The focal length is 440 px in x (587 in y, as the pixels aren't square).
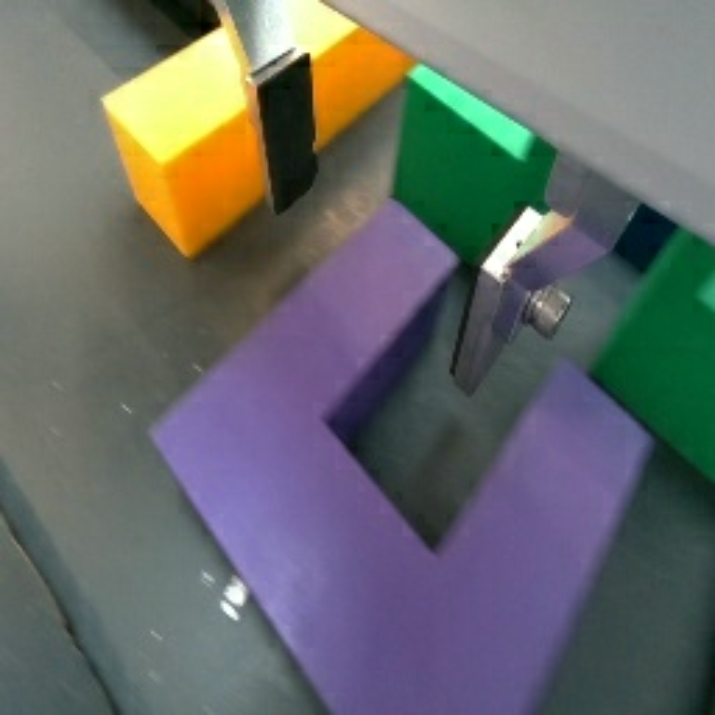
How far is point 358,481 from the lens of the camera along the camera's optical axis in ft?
0.373

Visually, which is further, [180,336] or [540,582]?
[180,336]

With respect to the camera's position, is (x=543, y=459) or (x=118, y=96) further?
(x=118, y=96)

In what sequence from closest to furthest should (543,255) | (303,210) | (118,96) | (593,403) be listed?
1. (543,255)
2. (593,403)
3. (118,96)
4. (303,210)

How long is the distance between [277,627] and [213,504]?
0.028m

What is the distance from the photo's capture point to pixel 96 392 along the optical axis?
151mm

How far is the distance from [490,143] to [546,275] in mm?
62

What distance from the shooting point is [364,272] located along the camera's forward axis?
0.466ft

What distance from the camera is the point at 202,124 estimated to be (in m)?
0.155

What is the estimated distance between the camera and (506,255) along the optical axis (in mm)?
112

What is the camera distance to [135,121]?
0.153m

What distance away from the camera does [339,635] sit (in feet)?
0.324

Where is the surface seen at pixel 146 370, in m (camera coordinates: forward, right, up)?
(0.156, -0.073, -0.004)

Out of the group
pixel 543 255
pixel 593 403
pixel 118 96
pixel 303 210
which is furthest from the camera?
pixel 303 210

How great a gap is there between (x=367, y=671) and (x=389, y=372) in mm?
72

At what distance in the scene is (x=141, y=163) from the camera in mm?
160

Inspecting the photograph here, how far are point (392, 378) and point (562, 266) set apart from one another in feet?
0.219

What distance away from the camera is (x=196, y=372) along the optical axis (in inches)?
6.18

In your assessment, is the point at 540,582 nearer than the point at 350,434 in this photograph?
Yes

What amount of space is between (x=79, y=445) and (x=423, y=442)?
115 millimetres

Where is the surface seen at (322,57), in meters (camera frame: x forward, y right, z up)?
(0.181, -0.011, 0.094)

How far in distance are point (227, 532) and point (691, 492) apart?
15.6cm

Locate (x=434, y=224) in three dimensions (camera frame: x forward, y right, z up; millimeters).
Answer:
(189, 37, 43)
